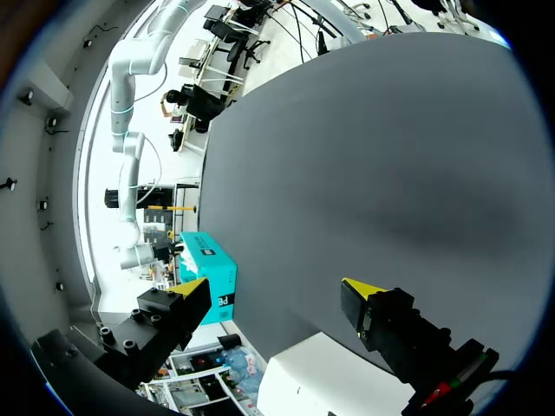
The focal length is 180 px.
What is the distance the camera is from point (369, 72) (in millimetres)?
255

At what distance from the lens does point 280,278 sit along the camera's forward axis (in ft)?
1.506

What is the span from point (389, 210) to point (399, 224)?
0.095ft

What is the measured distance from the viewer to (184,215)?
3.093 m

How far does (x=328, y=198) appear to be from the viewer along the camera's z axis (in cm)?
35.3

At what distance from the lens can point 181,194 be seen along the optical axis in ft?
9.856

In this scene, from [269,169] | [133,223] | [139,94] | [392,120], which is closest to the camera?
[392,120]

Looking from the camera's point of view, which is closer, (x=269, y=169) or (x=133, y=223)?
(x=269, y=169)

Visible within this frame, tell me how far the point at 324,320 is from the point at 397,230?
0.243 metres

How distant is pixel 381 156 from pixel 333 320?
0.330 m

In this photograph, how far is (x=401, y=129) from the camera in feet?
0.750

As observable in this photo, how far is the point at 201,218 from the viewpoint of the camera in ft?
3.456

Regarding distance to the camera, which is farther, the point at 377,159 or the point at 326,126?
the point at 326,126

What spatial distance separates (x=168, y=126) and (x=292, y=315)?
3336 mm

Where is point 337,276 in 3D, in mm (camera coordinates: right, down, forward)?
(120, 123, 326)

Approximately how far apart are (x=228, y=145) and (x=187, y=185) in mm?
2443

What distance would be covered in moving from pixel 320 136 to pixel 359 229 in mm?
214

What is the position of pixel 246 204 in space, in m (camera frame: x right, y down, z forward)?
(-0.097, -0.026, 0.608)

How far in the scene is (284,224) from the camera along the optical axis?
45.6 centimetres

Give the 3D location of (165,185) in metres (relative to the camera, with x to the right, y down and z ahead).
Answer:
(-1.720, -0.416, 2.462)

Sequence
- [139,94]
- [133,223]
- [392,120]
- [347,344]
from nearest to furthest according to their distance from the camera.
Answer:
[392,120]
[347,344]
[133,223]
[139,94]

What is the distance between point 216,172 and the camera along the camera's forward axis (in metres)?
0.876

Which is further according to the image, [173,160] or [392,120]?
[173,160]
